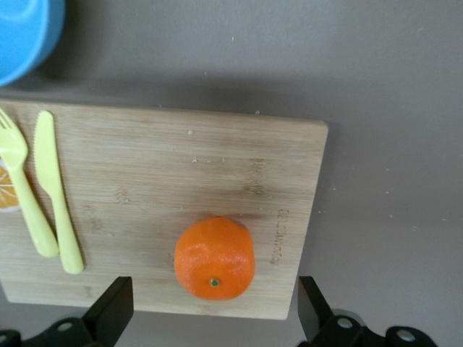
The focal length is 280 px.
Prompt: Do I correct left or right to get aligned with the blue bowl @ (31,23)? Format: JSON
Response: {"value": "left"}

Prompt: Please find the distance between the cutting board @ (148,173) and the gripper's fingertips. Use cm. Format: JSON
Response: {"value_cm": 12.9}

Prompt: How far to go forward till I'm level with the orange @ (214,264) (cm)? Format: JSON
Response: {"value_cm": 6.1}

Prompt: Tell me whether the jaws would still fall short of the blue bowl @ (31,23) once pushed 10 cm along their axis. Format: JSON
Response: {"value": false}

